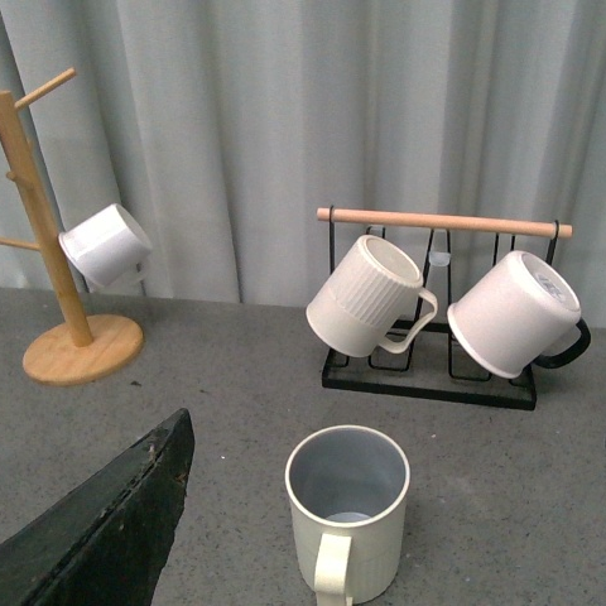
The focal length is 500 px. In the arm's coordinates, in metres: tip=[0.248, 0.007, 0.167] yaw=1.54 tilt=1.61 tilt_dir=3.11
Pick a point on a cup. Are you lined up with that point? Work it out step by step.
Cup: at (345, 510)
Spot straight below the gripper: below the image
Offset right in the image ≈ -0.020 m
Offset up in the image ≈ 0.205 m
Image right, in the arm's axes = (cos(yaw), sin(yaw)) = (cos(1.54), sin(1.54)) = (0.031, 1.000)
Image up, in the arm's axes = (-sin(yaw), cos(yaw)) = (-1.000, 0.031)
Move = offset right · image right + offset up · image up = -0.020 · (0.031, 1.000) + 0.205 · (-1.000, 0.031) = (-0.206, -0.014) m
Goal = tip + move = (0.248, 0.007) + (-0.206, -0.014) = (0.042, -0.007) m
Distance to move = √((-0.206)² + (-0.014)²) = 0.206 m
Lined up (within 0.02 m)? 0.206 ≥ 0.02, so no
